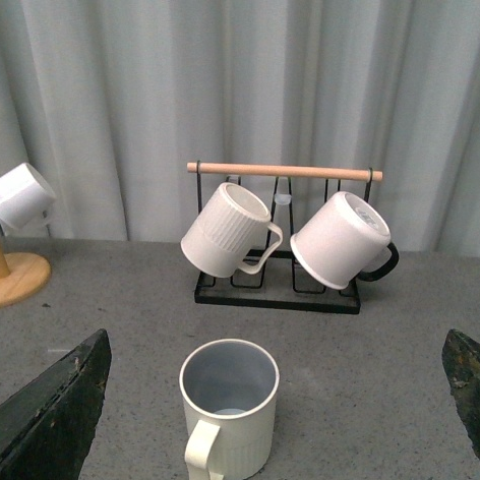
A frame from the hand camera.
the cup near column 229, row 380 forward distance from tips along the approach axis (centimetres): 20
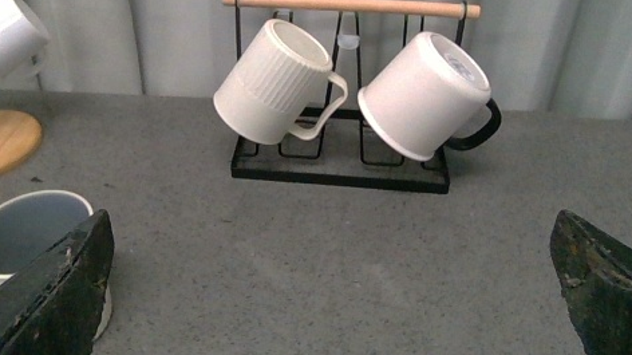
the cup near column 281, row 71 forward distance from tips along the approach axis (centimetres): 35
